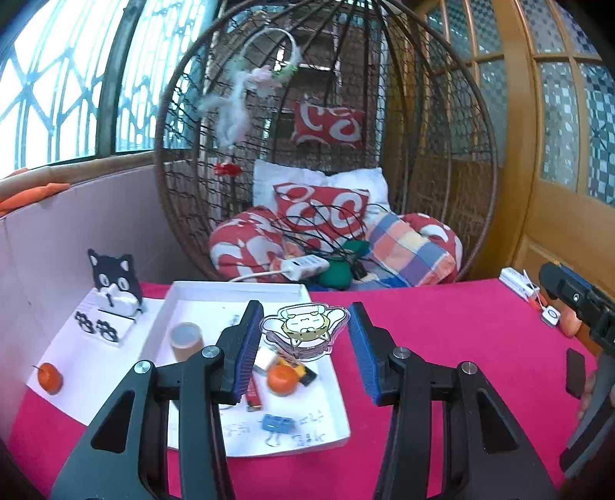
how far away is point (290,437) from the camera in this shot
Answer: 0.208 metres.
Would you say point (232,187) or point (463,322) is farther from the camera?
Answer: I'd go with point (232,187).
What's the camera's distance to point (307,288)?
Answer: The depth is 0.564 metres.
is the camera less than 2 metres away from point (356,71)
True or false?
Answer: true
